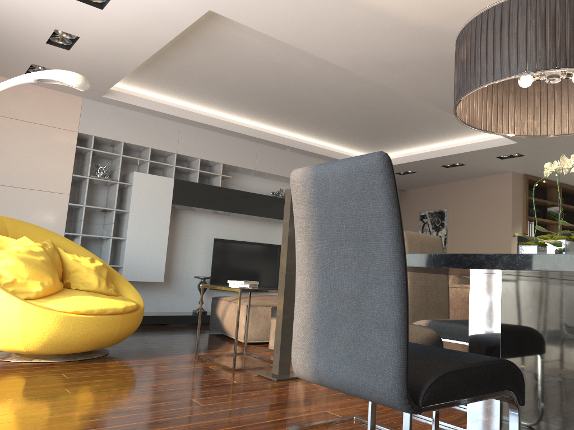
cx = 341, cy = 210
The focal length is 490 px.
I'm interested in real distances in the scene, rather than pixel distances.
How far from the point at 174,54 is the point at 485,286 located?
4070 mm

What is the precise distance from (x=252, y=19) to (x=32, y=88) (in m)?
3.05

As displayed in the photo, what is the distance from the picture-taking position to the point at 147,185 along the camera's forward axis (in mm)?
5907

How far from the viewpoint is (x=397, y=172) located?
836 centimetres

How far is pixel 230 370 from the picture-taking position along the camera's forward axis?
3400mm

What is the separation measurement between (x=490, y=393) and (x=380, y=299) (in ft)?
1.38

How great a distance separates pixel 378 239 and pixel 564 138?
5.60 m

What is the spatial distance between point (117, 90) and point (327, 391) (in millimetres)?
4423

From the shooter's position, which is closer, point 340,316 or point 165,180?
point 340,316

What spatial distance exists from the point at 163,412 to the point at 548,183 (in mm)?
7434

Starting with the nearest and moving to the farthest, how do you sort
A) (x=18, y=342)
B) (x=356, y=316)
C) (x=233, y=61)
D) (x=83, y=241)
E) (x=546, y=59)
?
(x=356, y=316), (x=546, y=59), (x=18, y=342), (x=233, y=61), (x=83, y=241)

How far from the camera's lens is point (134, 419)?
86.6 inches

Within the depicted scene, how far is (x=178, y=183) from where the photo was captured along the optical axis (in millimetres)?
6165

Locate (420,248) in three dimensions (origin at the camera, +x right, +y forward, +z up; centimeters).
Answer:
(45, 281, -22)

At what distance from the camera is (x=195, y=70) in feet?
16.5

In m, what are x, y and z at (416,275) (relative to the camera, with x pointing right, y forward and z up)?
(0.42, 2.73, -0.36)

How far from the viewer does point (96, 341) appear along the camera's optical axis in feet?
11.2

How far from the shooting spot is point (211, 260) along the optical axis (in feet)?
22.3

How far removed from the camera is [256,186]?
24.2 feet

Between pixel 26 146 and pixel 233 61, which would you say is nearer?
pixel 233 61

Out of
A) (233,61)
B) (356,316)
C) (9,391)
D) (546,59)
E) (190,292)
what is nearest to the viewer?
(356,316)

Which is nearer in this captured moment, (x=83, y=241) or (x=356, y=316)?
(x=356, y=316)

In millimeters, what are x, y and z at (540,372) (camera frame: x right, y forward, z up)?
(693, 1720, -567)
